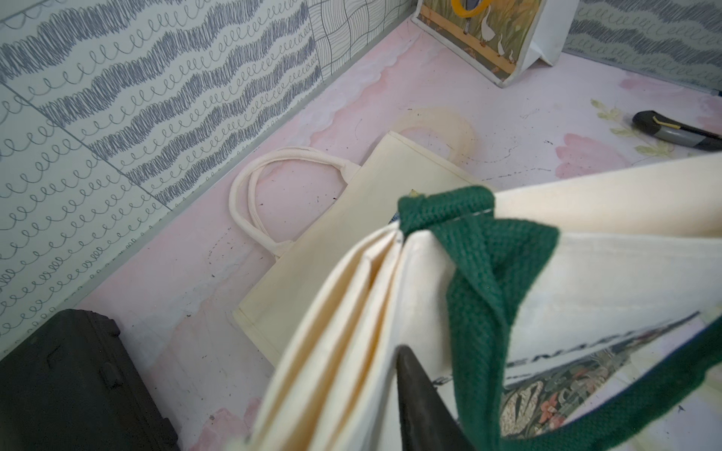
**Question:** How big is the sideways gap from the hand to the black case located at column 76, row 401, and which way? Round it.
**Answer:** 0.29 meters left

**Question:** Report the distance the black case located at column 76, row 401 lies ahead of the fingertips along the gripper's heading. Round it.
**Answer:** Roughly 0.09 meters

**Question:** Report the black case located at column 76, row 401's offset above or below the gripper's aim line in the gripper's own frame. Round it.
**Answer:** 0.19 meters down

